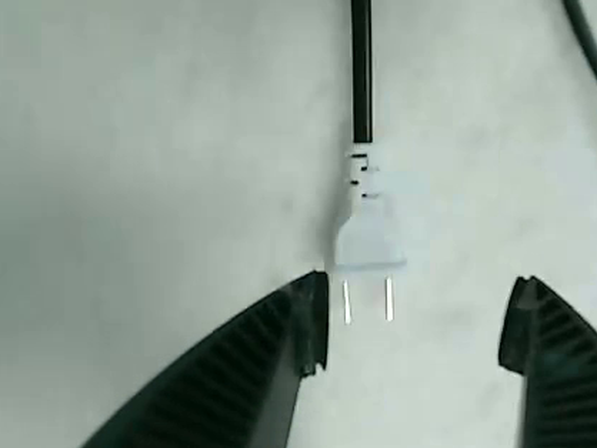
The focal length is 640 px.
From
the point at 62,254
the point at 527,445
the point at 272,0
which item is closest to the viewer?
the point at 527,445

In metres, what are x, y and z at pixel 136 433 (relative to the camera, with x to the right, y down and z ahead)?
(-0.022, 0.028, 0.091)

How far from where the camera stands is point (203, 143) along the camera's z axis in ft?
0.61

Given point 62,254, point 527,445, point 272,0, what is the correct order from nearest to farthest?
point 527,445, point 272,0, point 62,254

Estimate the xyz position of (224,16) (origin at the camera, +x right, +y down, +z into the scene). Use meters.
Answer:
(-0.019, -0.055, 0.174)

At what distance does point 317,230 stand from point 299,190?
0.043 ft

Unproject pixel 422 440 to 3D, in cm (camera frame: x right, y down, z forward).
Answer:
(4.0, 7.1, 20.8)

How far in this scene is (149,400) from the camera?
3.82 inches

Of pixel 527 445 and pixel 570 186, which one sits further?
pixel 570 186

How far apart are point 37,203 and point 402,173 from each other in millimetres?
105

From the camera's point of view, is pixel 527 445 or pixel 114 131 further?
pixel 114 131

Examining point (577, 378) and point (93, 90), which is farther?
point (93, 90)

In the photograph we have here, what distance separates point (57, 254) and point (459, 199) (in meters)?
0.12

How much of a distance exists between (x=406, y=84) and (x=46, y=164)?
10.4 cm

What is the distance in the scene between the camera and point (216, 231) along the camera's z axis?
194 mm

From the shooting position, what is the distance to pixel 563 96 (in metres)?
0.17

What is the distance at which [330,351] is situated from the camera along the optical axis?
0.20m

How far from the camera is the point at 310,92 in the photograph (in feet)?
0.58

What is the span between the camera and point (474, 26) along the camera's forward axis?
0.553 feet

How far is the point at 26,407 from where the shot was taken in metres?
0.22

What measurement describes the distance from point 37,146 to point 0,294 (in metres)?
0.05

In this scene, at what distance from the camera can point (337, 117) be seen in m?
0.18
